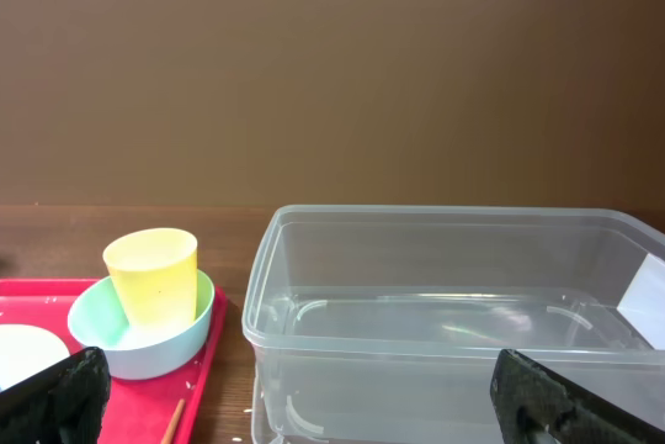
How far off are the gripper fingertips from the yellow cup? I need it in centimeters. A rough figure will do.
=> 27 centimeters
